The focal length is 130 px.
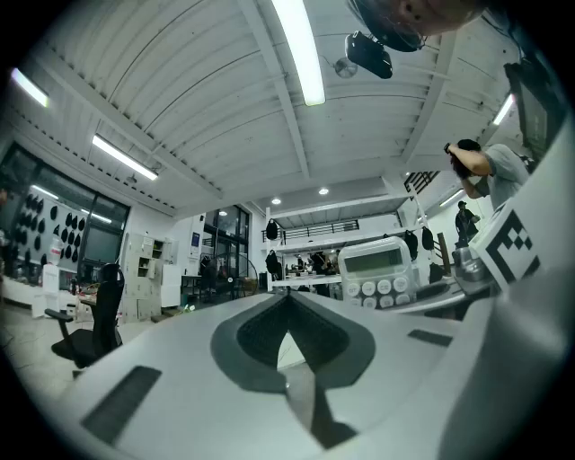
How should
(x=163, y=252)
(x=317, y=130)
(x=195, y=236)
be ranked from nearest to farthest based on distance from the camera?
(x=317, y=130)
(x=163, y=252)
(x=195, y=236)

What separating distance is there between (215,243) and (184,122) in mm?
4715

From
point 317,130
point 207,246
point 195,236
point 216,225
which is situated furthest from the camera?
point 216,225

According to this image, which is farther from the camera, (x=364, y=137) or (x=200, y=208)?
(x=200, y=208)

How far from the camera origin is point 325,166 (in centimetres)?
230.7

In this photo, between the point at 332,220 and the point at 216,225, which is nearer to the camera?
the point at 332,220

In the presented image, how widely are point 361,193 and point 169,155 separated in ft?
23.915

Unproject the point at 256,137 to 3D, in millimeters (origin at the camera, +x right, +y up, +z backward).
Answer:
(-430, 1261, -1669)

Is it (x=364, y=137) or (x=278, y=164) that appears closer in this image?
(x=364, y=137)

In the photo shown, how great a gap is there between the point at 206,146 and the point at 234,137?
476 millimetres

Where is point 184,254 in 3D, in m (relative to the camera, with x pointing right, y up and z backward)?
(-3.092, -0.815, -3.472)

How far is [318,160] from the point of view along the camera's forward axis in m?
2.158

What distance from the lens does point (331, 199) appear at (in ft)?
22.525

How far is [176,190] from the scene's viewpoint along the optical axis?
2529 millimetres

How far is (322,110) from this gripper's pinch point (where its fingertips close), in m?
1.969

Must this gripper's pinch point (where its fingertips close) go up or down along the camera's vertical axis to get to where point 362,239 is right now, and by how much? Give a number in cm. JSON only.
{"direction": "down", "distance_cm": 7.9}

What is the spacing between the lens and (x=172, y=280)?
2.569 meters

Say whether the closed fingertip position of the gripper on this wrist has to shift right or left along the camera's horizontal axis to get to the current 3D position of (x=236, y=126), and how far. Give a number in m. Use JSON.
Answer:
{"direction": "left", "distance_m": 0.659}

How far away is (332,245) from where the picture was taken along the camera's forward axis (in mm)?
1691

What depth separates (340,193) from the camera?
21.475ft

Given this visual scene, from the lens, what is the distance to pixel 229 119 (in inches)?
52.93

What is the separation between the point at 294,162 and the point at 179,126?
1819 millimetres

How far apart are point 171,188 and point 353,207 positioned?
357.6 cm

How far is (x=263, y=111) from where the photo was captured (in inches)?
51.55

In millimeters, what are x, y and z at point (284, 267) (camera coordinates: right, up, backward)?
(-46, -628, -2090)

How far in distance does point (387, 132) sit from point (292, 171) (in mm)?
1726

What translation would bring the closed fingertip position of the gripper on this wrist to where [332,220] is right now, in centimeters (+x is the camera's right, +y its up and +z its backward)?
(72.3, 16.9, -199.3)
